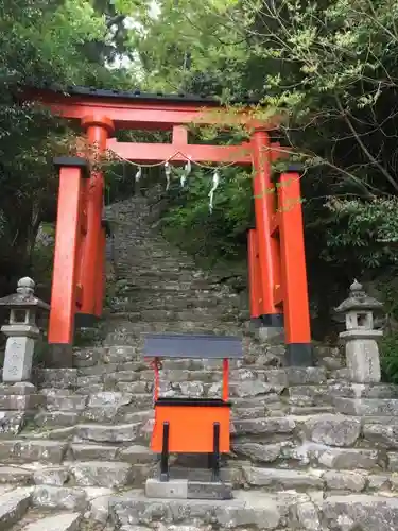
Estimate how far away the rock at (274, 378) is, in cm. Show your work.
Endpoints: (265, 377), (287, 377)
Real size ≈ 26.5 cm
Apparent size = 287 - 265 = 22 px
Focal length ≈ 460 px
Distance from the camera = focal length * real size / apparent size = 460 * 26.5 / 22 = 554.1 cm
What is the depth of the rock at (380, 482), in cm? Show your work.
Endpoints: (367, 484), (391, 484)
Real size ≈ 20.0 cm
Apparent size = 391 - 367 = 24 px
Distance from the camera = focal length * real size / apparent size = 460 * 20.0 / 24 = 383.3 cm
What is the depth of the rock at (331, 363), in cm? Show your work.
Endpoints: (319, 362), (341, 364)
Real size ≈ 30.6 cm
Apparent size = sqrt((341 - 319)^2 + (364 - 362)^2) = 22 px
Distance from the camera = focal length * real size / apparent size = 460 * 30.6 / 22 = 639.8 cm
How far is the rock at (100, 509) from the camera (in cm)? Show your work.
Endpoints: (101, 496), (101, 523)
Real size ≈ 21.1 cm
Apparent size = 523 - 496 = 27 px
Distance from the camera = focal length * real size / apparent size = 460 * 21.1 / 27 = 359.5 cm
